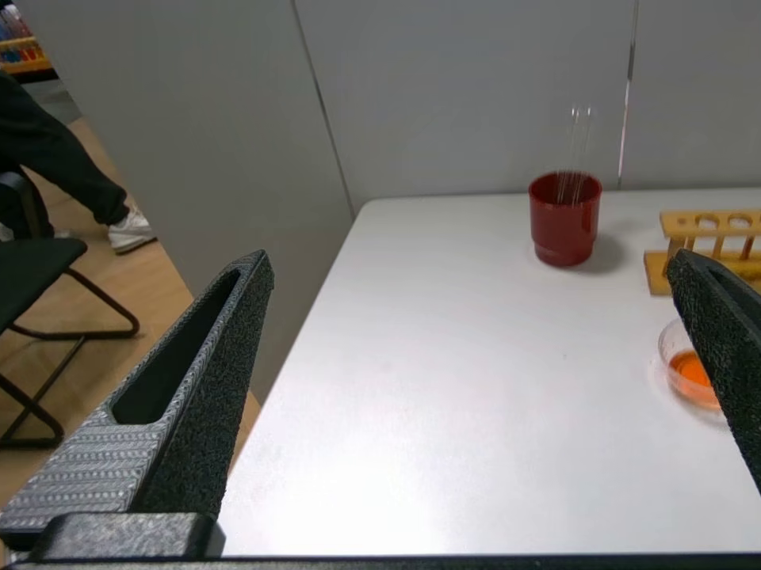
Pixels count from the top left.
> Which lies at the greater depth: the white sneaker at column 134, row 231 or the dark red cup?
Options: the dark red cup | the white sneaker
the white sneaker
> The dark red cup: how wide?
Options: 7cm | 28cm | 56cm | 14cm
7cm
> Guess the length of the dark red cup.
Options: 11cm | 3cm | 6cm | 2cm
11cm
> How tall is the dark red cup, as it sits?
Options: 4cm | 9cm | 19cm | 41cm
9cm
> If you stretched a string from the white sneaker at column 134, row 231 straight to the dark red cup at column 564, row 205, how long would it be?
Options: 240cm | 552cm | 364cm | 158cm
240cm
